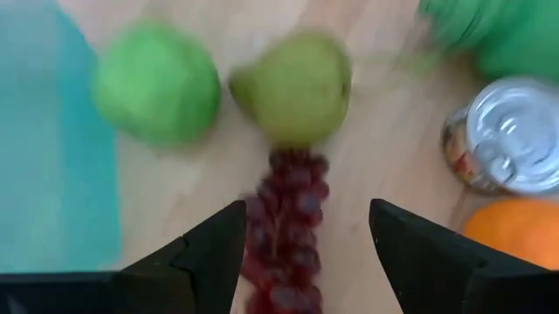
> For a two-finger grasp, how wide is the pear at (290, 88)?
7.2 centimeters
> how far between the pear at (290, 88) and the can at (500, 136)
15.8 centimeters
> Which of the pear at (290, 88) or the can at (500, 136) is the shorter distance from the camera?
The pear
